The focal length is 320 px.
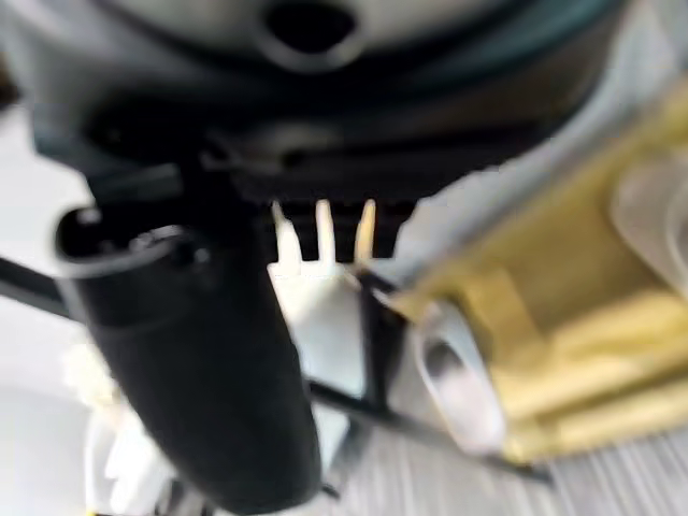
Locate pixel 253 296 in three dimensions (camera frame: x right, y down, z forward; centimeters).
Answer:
(-2.0, 0.6, 7.3)

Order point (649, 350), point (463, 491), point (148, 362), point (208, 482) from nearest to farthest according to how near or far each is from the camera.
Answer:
point (148, 362) < point (208, 482) < point (649, 350) < point (463, 491)

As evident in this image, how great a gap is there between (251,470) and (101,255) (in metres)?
0.068

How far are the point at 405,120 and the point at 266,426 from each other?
79 millimetres

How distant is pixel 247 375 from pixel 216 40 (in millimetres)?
65

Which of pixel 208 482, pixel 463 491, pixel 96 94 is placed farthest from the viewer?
pixel 463 491

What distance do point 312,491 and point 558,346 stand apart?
44.3cm

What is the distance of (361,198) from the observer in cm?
7.1

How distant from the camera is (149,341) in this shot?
6.3 centimetres

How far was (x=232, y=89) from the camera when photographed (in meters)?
0.046

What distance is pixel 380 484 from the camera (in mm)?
910

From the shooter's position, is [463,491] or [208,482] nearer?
[208,482]

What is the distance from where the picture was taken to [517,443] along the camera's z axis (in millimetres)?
571

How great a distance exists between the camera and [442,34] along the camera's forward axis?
4.2 centimetres

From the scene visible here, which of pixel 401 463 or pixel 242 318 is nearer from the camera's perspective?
pixel 242 318

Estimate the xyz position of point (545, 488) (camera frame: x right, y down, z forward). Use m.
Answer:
(0.373, 0.407, 0.592)

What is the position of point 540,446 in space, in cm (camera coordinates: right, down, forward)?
(34.0, 31.0, 55.8)

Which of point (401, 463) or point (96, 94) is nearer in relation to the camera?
point (96, 94)

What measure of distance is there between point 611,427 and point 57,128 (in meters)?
0.696

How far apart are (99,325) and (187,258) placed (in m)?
0.020

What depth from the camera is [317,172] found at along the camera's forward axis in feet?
0.202

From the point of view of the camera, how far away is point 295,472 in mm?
100

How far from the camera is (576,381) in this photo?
1.341 feet
